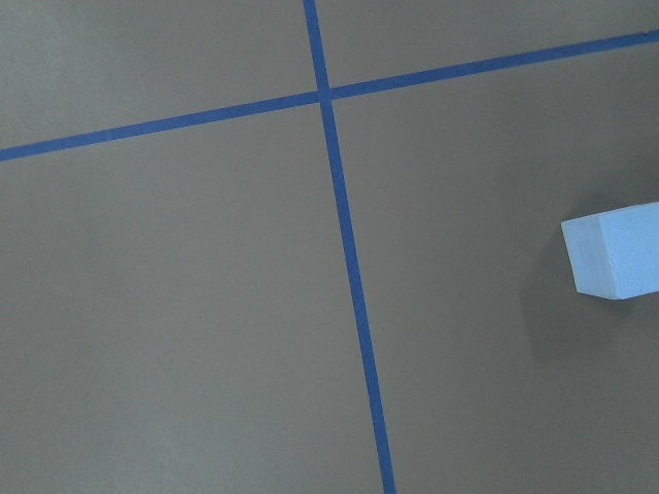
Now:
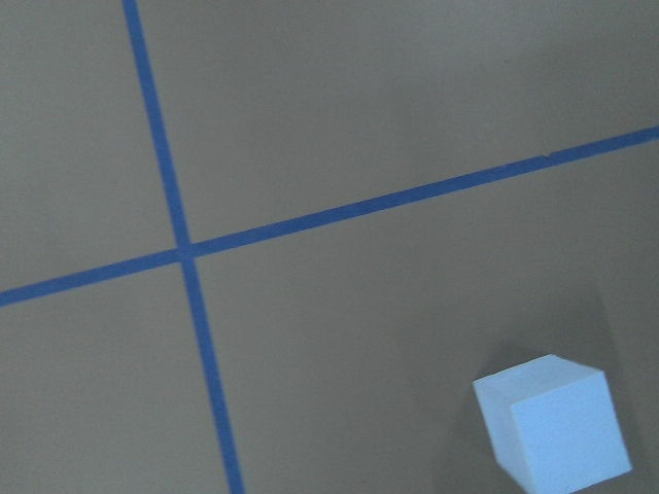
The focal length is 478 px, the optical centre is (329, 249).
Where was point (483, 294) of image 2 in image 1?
[577, 149]
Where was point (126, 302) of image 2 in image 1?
[274, 132]
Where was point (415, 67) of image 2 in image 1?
out of view
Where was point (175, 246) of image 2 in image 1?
[317, 89]
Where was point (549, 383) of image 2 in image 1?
[634, 206]
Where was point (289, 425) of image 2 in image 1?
[399, 244]
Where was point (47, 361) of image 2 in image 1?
[210, 175]
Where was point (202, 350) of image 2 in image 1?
[332, 176]
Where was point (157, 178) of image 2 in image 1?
[305, 32]
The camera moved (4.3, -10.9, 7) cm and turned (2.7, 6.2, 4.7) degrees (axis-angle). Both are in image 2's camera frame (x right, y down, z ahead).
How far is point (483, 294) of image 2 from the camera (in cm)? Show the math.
In image 1: (577, 149)
Lens distortion: small
With the camera's turn undone = (577, 149) rotated by (-2.7, -6.2, -4.7) degrees = (505, 160)
Parallax in y = 160 - 294 = -134 px
Pixels from centre = 160 - 249 = -89 px
Depth = (focal length * move down - pixels from centre * move ahead) / parallax = (478 * (-10.9) - (-89) * 7) / (-134) = (-5210.2 - (-623)) / (-134) = -4587.2 / (-134) = 34.2 cm
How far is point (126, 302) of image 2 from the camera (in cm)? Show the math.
In image 1: (274, 132)
Lens distortion: small
With the camera's turn undone = (274, 132) rotated by (-2.7, -6.2, -4.7) degrees = (213, 161)
Parallax in y = 161 - 302 = -141 px
Pixels from centre = 161 - 249 = -88 px
Depth = (focal length * move down - pixels from centre * move ahead) / parallax = (478 * (-10.9) - (-88) * 7) / (-141) = (-5210.2 - (-616)) / (-141) = -4594.2 / (-141) = 32.6 cm
